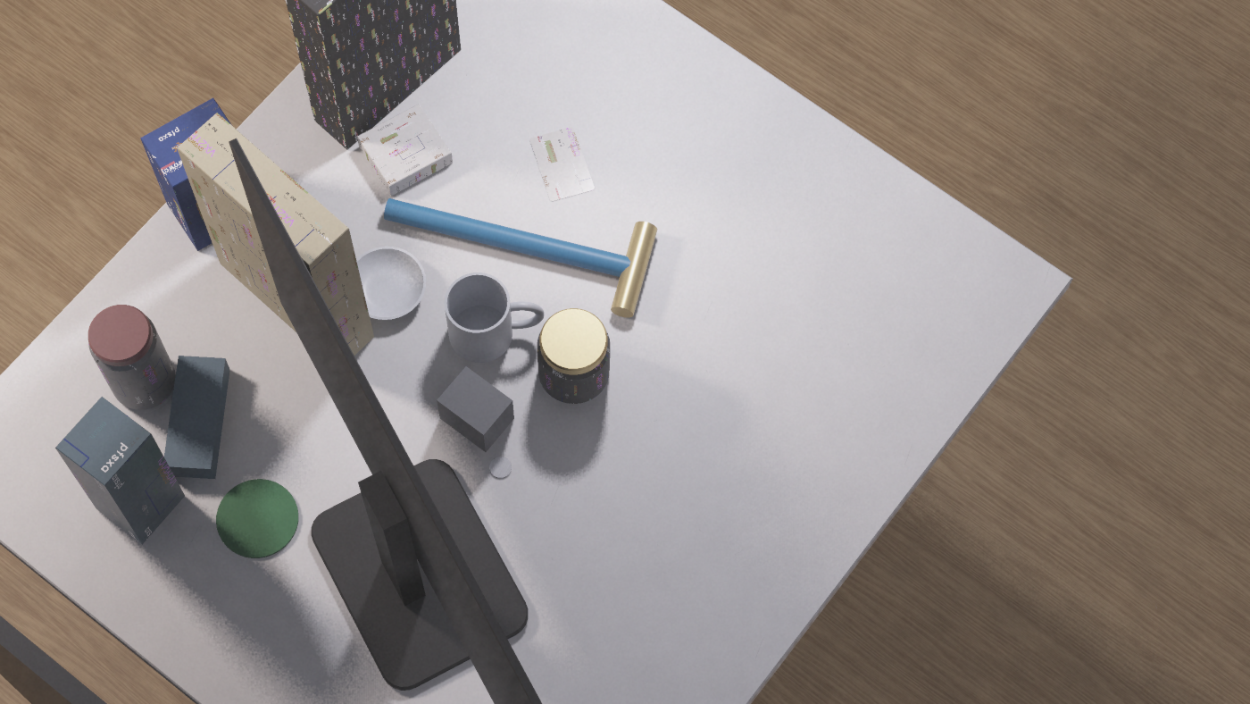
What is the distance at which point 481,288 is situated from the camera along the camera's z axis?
239.5 cm

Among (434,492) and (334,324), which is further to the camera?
(434,492)

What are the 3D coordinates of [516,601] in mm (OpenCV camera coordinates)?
(-116, 267, 2304)

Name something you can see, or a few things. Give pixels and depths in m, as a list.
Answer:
- block [475, 409]: 2.336 m
- box [297, 215]: 2.166 m

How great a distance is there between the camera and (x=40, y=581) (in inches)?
126.25

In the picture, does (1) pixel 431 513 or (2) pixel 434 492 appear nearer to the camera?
(1) pixel 431 513

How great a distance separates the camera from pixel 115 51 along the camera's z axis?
3.546 m

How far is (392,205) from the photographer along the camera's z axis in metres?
2.460

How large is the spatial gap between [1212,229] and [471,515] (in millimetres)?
1621

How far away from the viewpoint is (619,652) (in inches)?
90.39

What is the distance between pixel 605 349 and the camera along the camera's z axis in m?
2.322

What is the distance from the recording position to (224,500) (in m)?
2.347

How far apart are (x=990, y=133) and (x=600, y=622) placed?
1507 mm

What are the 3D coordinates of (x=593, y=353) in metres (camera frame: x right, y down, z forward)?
(-0.034, 0.001, 2.318)

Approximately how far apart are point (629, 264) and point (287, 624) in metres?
0.551

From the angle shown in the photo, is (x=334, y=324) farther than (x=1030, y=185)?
No

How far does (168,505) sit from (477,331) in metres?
0.381

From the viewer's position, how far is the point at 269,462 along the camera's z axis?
2.369m
